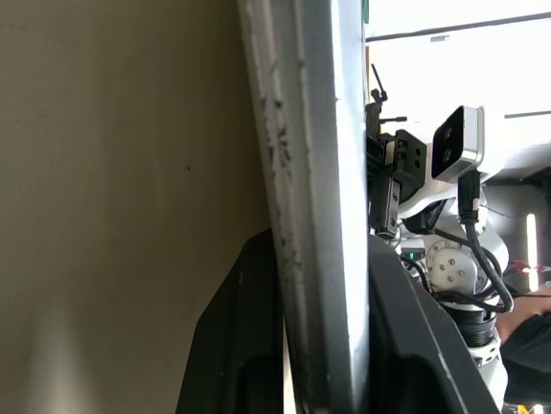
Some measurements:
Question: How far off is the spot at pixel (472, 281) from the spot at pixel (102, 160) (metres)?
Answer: around 0.346 m

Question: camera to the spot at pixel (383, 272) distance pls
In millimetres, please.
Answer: around 72 mm

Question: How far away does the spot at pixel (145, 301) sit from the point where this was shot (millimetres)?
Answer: around 94 mm

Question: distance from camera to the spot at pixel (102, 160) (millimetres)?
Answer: around 84 mm

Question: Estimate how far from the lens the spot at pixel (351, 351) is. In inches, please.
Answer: around 2.3 in

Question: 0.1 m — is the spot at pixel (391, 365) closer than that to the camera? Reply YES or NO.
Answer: YES

